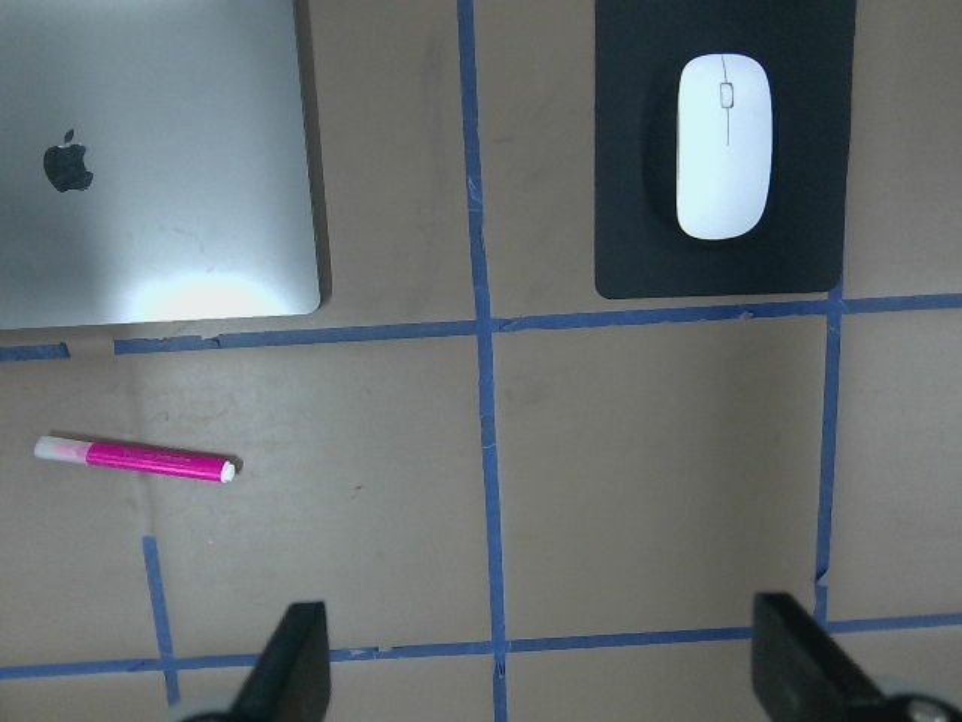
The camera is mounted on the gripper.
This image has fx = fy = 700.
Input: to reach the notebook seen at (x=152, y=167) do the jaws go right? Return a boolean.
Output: False
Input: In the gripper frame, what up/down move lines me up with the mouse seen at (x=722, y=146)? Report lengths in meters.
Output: Up: 0.161 m.
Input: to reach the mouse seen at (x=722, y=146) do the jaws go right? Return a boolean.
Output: True
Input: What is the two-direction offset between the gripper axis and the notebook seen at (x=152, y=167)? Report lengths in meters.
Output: Left: 0.222 m; up: 0.150 m.
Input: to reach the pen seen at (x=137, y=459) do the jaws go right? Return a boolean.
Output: False
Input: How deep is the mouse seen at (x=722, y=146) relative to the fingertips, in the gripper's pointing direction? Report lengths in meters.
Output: 0.281 m.
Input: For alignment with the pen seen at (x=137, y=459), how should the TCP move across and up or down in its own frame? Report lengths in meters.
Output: Left: 0.247 m; down: 0.039 m.
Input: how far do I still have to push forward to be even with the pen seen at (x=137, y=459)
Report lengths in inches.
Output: 11.9 in.
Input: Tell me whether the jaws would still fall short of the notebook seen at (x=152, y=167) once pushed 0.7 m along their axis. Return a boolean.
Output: False
